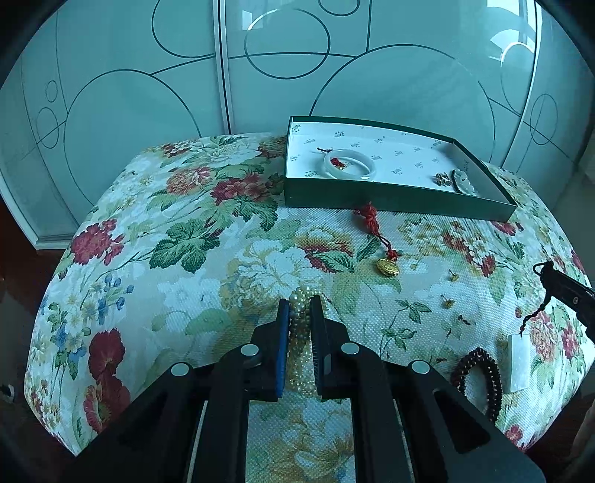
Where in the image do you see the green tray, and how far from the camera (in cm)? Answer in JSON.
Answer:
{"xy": [391, 197], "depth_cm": 21.9}

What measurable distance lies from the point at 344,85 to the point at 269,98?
5.61 inches

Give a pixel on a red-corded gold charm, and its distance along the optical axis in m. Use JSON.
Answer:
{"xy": [387, 266], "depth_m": 0.182}

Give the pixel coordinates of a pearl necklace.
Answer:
(299, 327)

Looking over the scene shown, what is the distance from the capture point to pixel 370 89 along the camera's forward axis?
0.343m

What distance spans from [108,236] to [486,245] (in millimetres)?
461

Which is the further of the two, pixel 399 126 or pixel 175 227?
pixel 399 126

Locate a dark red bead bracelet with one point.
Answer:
(480, 375)

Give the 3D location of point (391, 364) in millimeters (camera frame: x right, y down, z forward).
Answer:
(34, 43, 73)

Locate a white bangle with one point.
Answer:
[349, 164]

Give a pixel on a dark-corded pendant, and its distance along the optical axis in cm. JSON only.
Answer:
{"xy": [463, 180], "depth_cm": 28.3}

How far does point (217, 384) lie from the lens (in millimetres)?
59

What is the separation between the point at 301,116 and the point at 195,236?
27.0 cm

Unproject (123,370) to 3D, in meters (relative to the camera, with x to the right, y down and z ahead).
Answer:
(-0.138, 0.095, 0.118)

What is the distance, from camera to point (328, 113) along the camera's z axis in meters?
0.388

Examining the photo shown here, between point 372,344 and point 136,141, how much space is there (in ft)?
1.953

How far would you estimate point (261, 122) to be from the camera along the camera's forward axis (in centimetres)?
39.9

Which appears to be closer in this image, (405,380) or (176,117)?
(405,380)

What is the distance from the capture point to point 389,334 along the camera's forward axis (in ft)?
0.487

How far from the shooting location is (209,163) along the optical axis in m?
0.303

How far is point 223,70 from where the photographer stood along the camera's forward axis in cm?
30.6

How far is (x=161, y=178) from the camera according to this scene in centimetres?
28.3
